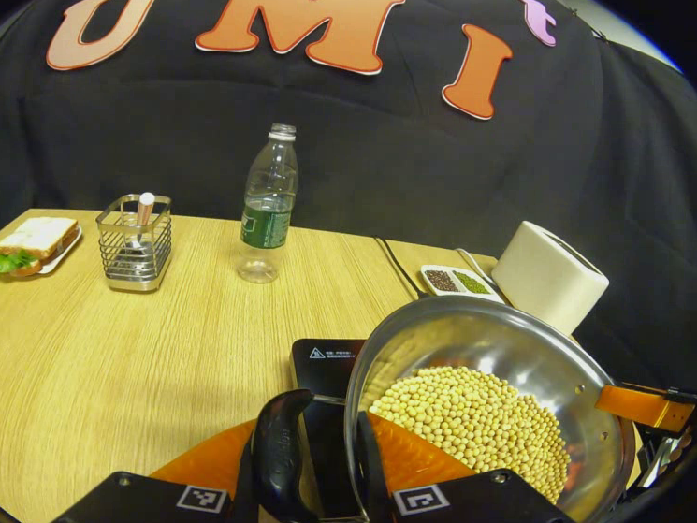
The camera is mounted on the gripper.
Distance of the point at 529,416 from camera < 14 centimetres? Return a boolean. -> false
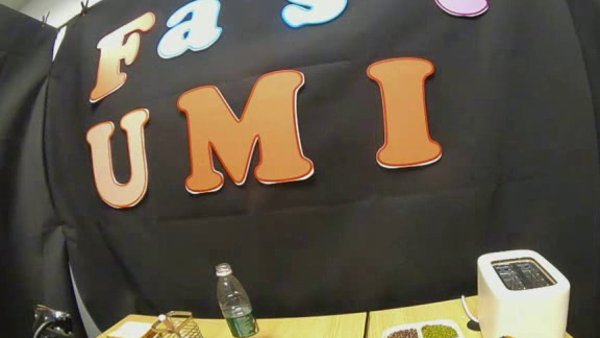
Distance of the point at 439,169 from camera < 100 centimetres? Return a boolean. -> true
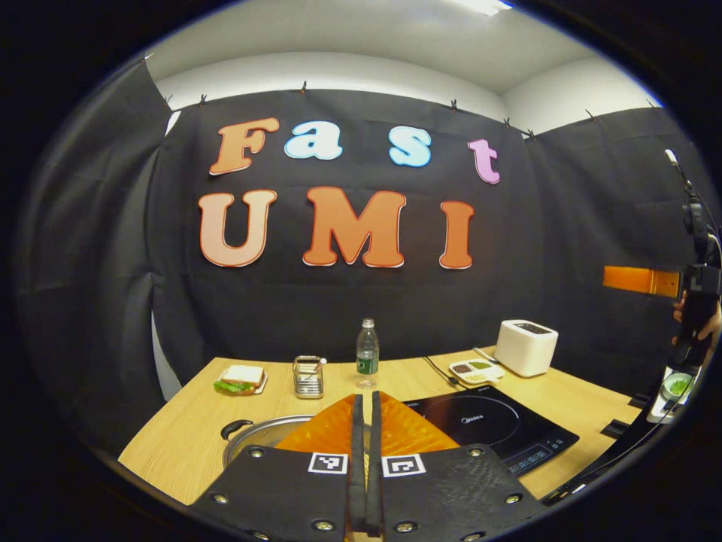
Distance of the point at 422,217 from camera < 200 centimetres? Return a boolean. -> true
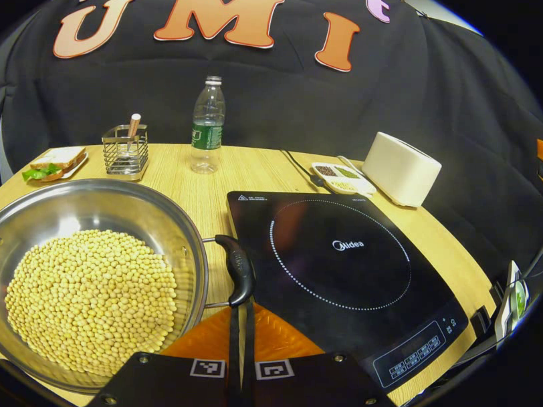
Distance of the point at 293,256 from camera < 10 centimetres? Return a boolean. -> false
